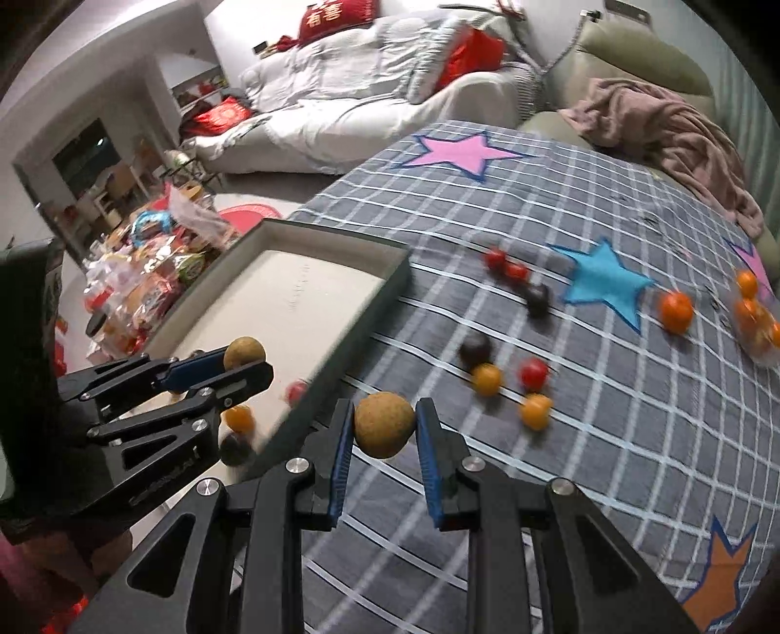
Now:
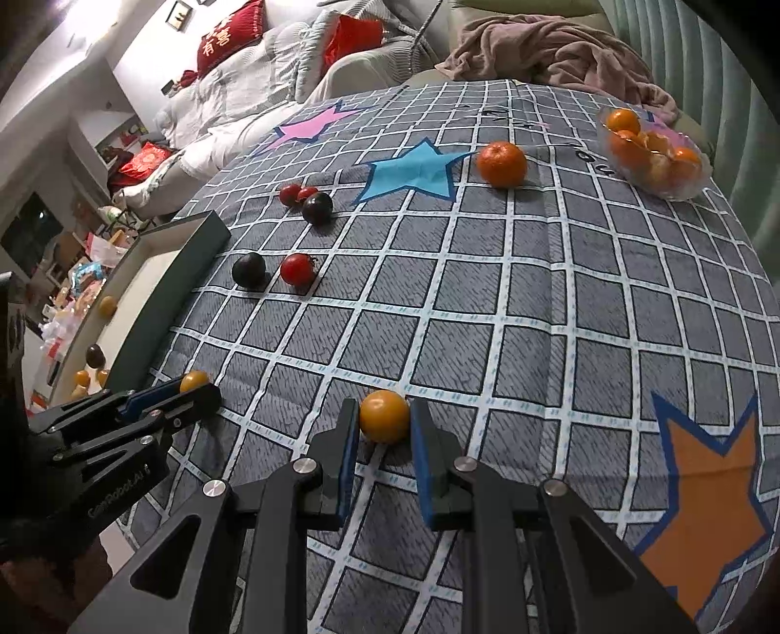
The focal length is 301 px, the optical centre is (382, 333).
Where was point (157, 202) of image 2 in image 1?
[229, 159]
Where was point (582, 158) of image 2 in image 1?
[713, 307]
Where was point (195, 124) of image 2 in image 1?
[284, 91]
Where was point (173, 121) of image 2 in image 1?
[261, 83]
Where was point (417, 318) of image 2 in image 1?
[620, 448]
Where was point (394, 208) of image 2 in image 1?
[599, 325]
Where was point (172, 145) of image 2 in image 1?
[254, 106]
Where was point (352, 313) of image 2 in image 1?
[577, 432]
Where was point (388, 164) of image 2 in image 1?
[586, 263]
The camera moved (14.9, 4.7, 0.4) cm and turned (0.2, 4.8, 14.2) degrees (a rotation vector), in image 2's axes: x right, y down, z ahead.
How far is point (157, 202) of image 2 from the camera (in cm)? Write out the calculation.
Match in image 1: (229, 159)
Lens distortion: too large to triangulate
Depth by eye ≈ 165.6 cm
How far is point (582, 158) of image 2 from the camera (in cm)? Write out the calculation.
Match in image 1: (713, 307)
Lens distortion: too large to triangulate
Depth by eye ≈ 19.8 cm
